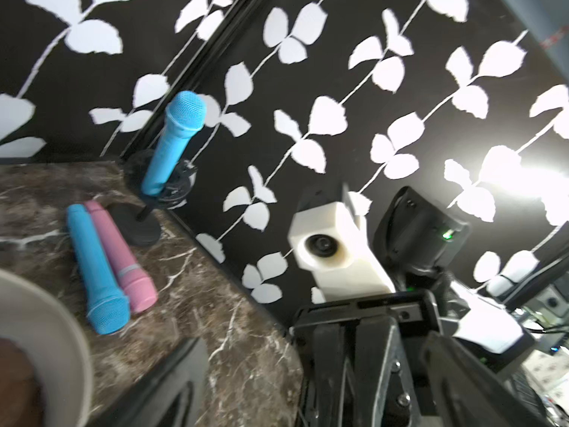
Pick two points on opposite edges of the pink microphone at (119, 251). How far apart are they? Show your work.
Real size ≈ 23.4 cm
Edge pixels: (93, 200), (148, 308)
Size in the image = sqrt((148 - 93)^2 + (308 - 200)^2) = 121 px
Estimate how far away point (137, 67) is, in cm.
54.8
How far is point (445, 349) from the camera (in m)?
0.091
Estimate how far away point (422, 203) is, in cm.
22.2
